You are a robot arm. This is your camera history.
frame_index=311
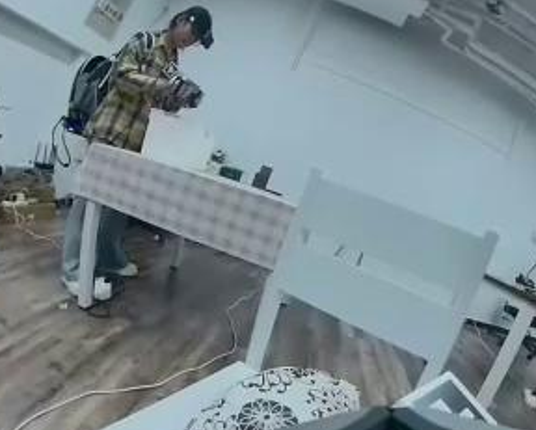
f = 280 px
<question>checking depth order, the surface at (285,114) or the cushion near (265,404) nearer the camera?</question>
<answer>cushion near (265,404)</answer>
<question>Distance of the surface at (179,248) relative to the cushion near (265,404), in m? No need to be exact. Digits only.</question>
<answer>2.1</answer>
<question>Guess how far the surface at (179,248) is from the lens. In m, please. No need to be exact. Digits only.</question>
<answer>2.3</answer>
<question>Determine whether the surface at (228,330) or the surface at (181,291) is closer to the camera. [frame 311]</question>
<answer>surface at (228,330)</answer>
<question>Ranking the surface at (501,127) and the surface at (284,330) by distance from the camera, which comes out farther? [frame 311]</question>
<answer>surface at (501,127)</answer>
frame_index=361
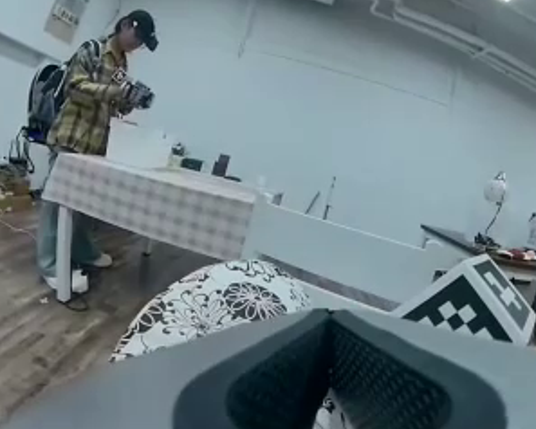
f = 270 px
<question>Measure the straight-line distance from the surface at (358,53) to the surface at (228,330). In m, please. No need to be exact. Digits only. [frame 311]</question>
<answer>3.0</answer>
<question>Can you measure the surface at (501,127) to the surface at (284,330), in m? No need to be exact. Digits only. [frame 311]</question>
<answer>3.2</answer>
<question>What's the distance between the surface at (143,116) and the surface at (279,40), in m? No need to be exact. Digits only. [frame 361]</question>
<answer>1.8</answer>
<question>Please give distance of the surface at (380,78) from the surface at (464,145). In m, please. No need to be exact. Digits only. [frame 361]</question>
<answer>1.4</answer>
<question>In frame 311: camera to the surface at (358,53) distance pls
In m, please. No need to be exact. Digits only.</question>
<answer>2.9</answer>
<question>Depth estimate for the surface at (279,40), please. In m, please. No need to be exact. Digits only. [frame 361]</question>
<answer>2.7</answer>
